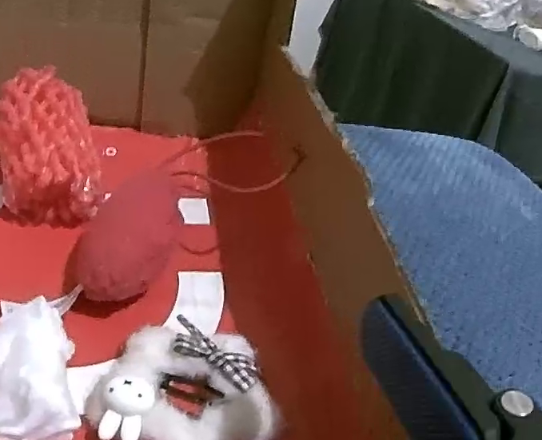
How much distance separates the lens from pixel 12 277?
181mm

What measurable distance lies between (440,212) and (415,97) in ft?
2.015

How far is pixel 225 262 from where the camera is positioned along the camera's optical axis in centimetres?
22.2

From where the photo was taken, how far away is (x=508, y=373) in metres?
0.206

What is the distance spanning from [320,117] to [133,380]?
0.390 ft

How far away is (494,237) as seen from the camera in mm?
294

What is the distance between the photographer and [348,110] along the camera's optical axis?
1.134 metres

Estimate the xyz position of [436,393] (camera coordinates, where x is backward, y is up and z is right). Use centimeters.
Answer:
(-8.3, -3.2, 3.2)

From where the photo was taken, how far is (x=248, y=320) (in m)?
0.193

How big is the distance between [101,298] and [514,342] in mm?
197

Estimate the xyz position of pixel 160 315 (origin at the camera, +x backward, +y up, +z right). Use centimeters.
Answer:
(-19.0, -3.9, -4.3)

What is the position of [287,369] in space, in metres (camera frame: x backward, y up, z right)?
(-0.168, -0.053, 0.007)

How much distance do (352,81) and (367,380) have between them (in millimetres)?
1042

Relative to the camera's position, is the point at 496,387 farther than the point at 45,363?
Yes

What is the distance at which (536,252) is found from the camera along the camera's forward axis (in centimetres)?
28.9

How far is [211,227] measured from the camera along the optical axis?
0.240 m

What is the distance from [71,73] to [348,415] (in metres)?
0.232

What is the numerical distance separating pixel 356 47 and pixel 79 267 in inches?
40.64

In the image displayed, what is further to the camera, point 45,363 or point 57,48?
point 57,48

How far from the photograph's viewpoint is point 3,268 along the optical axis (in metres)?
0.183

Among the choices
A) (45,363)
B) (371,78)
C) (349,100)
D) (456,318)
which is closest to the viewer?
(45,363)

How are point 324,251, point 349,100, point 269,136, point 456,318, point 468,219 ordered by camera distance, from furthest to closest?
1. point 349,100
2. point 468,219
3. point 269,136
4. point 456,318
5. point 324,251

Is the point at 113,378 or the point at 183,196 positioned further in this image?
the point at 183,196
